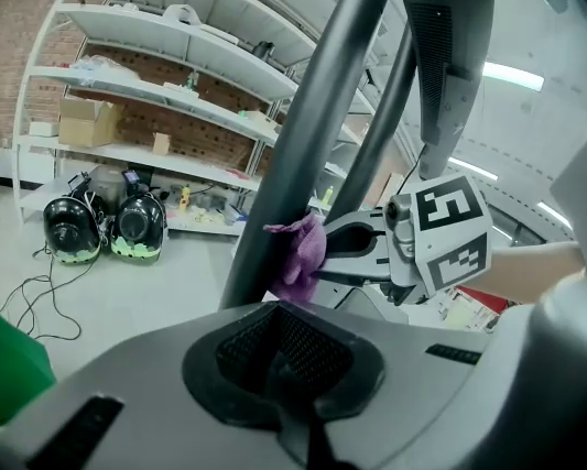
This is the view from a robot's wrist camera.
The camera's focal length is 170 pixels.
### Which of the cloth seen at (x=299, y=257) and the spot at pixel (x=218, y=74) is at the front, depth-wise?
The cloth seen at (x=299, y=257).

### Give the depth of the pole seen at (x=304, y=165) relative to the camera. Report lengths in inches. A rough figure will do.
About 5 inches.

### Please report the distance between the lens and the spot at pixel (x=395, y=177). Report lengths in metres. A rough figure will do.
About 3.79 metres.

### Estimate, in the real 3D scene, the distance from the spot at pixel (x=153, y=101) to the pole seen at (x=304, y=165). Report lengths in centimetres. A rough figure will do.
About 170 centimetres.

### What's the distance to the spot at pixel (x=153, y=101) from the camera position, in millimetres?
About 830 millimetres.

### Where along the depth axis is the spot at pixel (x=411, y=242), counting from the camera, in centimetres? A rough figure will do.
About 14 centimetres.

